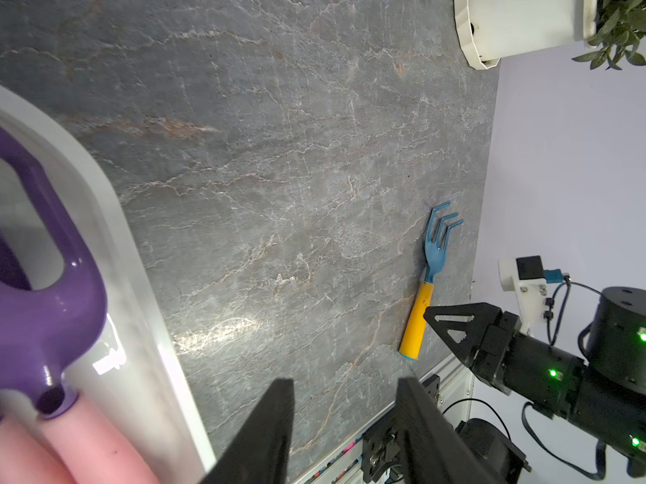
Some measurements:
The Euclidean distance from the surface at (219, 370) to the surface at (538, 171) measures 59.2cm.
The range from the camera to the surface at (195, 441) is 13.4cm.
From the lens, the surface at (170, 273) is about 17.9cm away.
